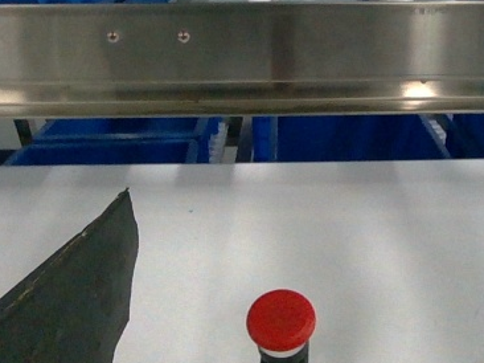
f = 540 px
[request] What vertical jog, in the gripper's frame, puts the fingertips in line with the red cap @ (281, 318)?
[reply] 176 mm down
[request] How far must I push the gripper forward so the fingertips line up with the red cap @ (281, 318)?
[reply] 119 mm
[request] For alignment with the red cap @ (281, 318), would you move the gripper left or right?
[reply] left
